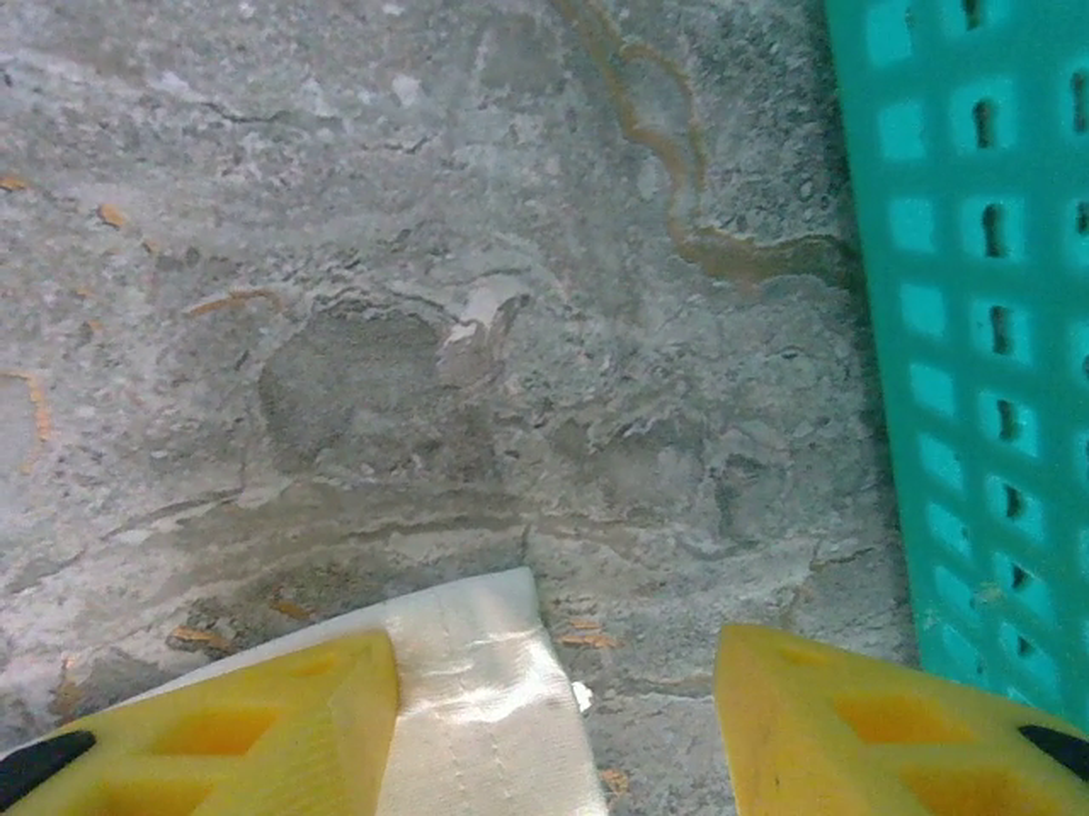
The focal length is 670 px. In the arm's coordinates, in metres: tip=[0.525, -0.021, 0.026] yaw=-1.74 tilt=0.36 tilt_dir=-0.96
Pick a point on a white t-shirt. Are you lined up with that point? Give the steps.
White t-shirt: at (478, 682)
Going straight down, the gripper lands at: (543, 639)
Error right in the image ≈ -0.010 m
Error up in the image ≈ -0.006 m
Image right, in the arm's axes = (cos(yaw), sin(yaw)) = (cos(-1.74), sin(-1.74)) = (-0.168, -0.986)
Image up, in the arm's axes = (-sin(yaw), cos(yaw)) = (0.986, -0.168)
Move = error right × image right + error up × image up = -0.010 × (-0.168, -0.986) + (-0.006) × (0.986, -0.168) = (-0.004, 0.011) m
Target = tip + move = (0.525, -0.021) + (-0.004, 0.011) = (0.521, -0.010) m
Distance to move = √((-0.004)² + 0.011²) = 0.012 m
Lined up (within 0.02 m)? 0.012 < 0.02, so yes
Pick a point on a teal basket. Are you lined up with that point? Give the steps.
Teal basket: at (987, 340)
Going straight down, the gripper lands at: (543, 639)
Error right in the image ≈ 0.043 m
Error up in the image ≈ 0.045 m
Image right, in the arm's axes = (cos(yaw), sin(yaw)) = (cos(-1.74), sin(-1.74)) = (-0.168, -0.986)
Image up, in the arm's axes = (-sin(yaw), cos(yaw)) = (0.986, -0.168)
Move = error right × image right + error up × image up = 0.043 × (-0.168, -0.986) + 0.045 × (0.986, -0.168) = (0.037, -0.050) m
Target = tip + move = (0.525, -0.021) + (0.037, -0.050) = (0.562, -0.071) m
Distance to move = √(0.037² + (-0.050)²) = 0.062 m
Lined up (within 0.02 m)? 0.062 ≥ 0.02, so no
